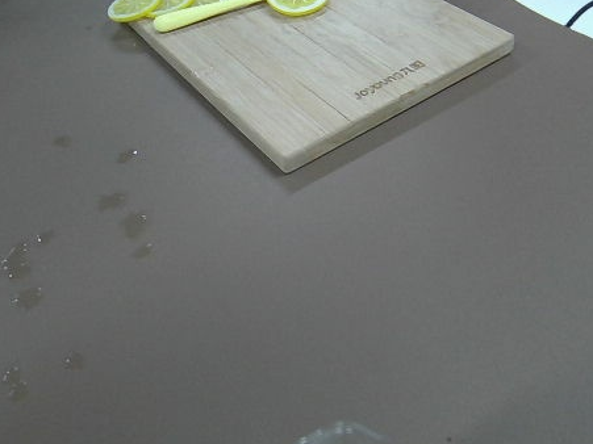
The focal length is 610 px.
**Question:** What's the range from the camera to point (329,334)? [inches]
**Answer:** 14.3

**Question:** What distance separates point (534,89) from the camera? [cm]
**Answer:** 50.4

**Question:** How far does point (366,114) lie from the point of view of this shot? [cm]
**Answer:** 47.6

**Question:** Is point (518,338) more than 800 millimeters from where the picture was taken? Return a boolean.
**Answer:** False

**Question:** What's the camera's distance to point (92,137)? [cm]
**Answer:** 52.1

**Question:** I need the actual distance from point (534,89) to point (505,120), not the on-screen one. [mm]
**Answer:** 48

